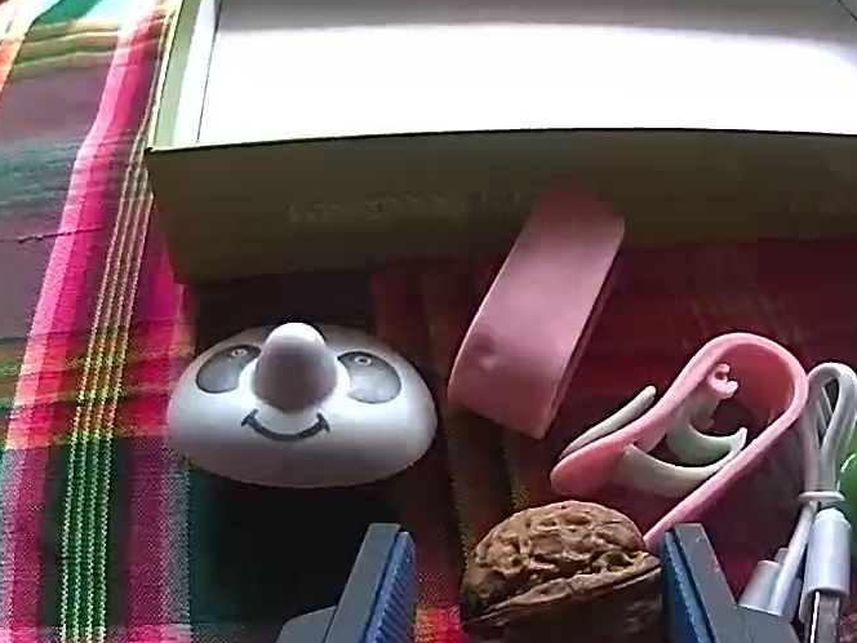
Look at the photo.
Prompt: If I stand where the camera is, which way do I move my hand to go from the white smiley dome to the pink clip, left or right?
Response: right

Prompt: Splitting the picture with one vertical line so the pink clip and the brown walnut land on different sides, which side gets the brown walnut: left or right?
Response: left

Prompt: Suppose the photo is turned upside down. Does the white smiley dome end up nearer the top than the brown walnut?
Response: no

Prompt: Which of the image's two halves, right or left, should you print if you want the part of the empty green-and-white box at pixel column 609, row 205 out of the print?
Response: left

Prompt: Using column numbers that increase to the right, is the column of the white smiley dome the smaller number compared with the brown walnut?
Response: yes

